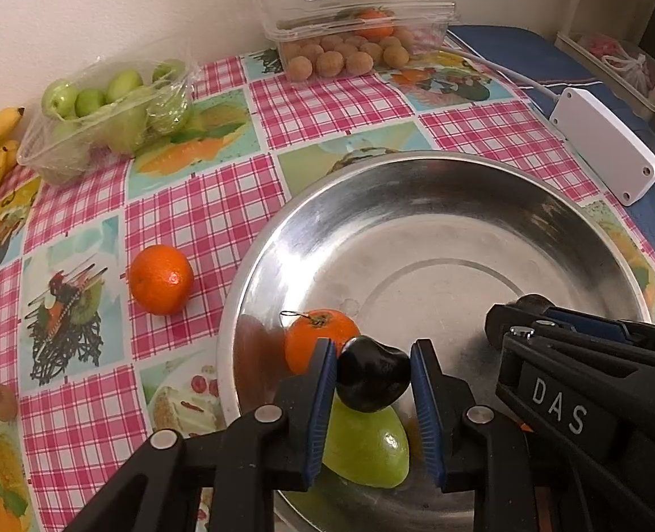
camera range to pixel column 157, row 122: 246 mm.
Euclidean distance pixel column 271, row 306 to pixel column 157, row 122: 191 mm.
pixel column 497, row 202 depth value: 203 mm.
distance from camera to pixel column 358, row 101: 274 mm.
